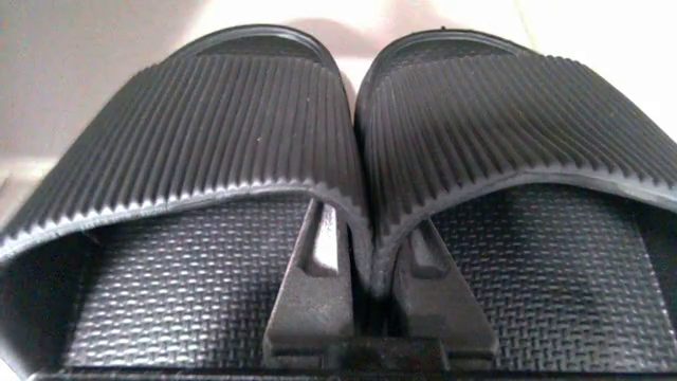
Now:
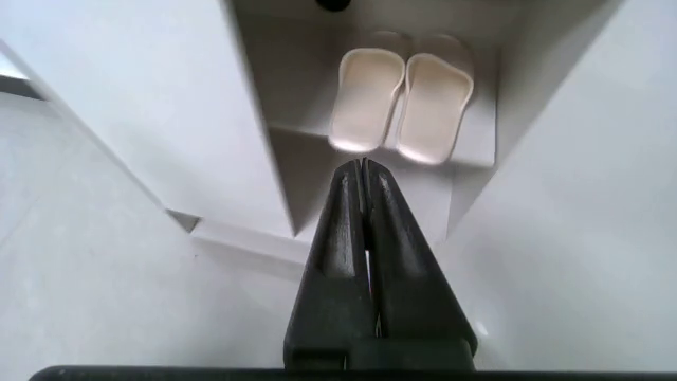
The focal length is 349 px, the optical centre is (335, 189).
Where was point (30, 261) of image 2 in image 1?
out of view
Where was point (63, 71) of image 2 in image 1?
out of view
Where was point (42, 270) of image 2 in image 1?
out of view
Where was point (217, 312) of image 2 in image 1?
out of view
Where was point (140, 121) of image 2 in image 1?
out of view
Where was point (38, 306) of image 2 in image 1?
out of view
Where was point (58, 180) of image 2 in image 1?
out of view
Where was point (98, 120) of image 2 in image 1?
out of view
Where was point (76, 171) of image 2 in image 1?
out of view
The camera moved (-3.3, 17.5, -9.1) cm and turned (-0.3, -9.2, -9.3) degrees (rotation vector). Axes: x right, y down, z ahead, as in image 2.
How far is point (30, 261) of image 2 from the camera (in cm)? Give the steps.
Match in image 1: out of view, so can't triangulate
Estimated depth ≈ 83.3 cm
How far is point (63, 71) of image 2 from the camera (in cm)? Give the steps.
Match in image 1: out of view, so can't triangulate
Estimated depth ≈ 39.3 cm
